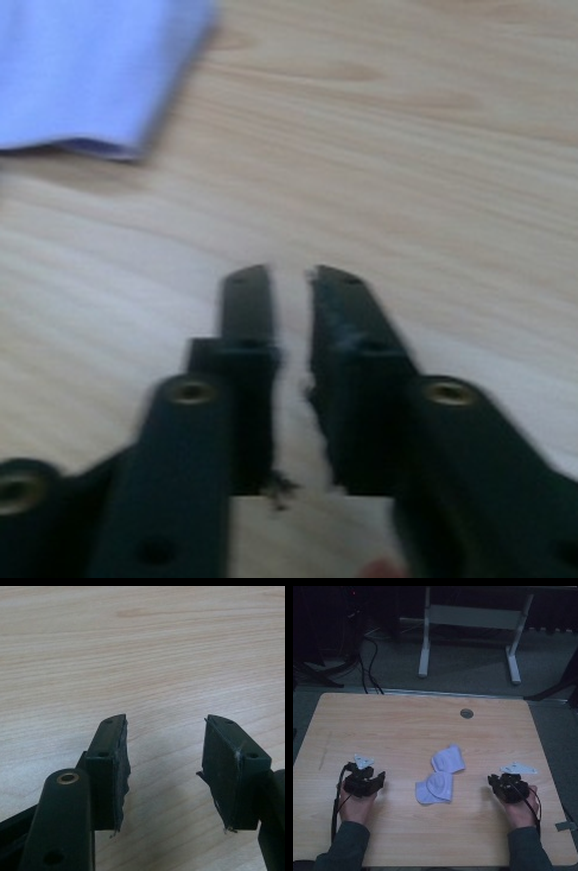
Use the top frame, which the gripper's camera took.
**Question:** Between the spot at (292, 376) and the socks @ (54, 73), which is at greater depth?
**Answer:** socks @ (54, 73)

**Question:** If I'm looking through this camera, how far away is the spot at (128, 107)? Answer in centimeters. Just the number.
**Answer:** 16.0

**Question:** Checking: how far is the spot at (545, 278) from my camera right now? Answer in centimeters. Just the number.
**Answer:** 15.6

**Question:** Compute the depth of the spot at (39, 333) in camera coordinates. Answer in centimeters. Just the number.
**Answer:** 13.5

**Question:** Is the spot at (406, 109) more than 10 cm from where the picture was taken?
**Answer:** yes

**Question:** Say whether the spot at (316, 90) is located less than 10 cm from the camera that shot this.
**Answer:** no

